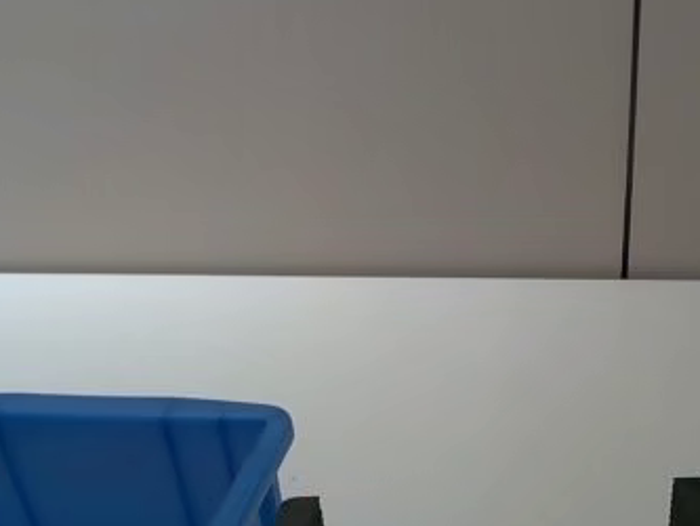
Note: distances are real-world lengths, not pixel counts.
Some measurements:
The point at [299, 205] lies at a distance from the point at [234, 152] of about 5.5 cm.
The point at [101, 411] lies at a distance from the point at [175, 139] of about 27.6 cm.
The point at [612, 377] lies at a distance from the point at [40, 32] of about 41.8 cm.
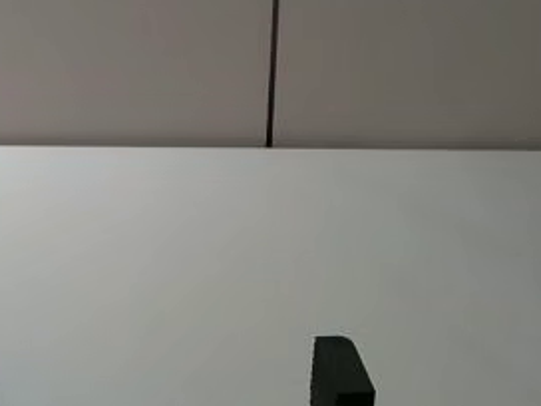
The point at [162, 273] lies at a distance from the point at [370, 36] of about 22.4 cm.
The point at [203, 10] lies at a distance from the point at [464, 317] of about 25.6 cm.
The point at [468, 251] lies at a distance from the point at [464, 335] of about 7.4 cm.
